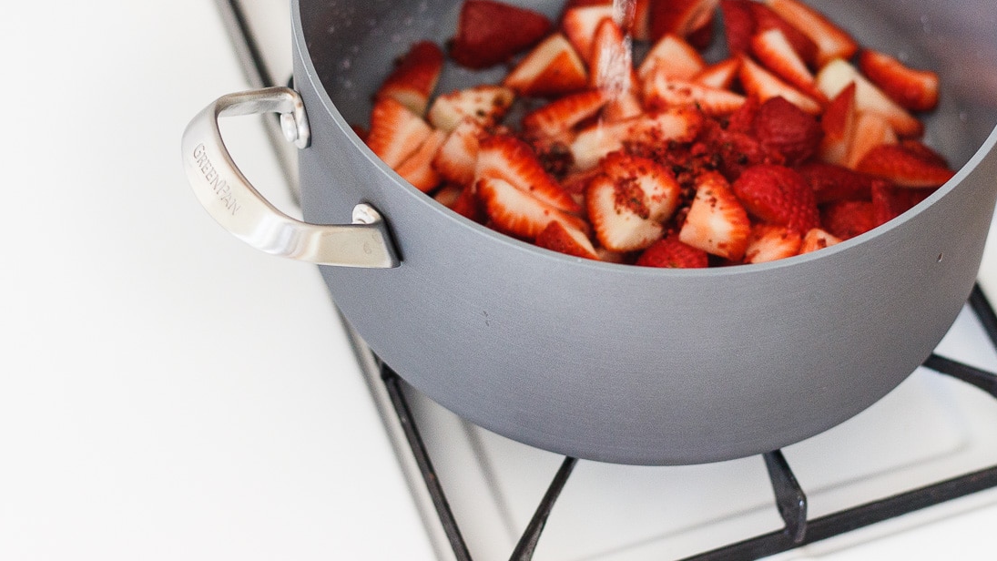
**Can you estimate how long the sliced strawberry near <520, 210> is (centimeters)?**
I make the sliced strawberry near <520, 210> about 3.6 centimetres.

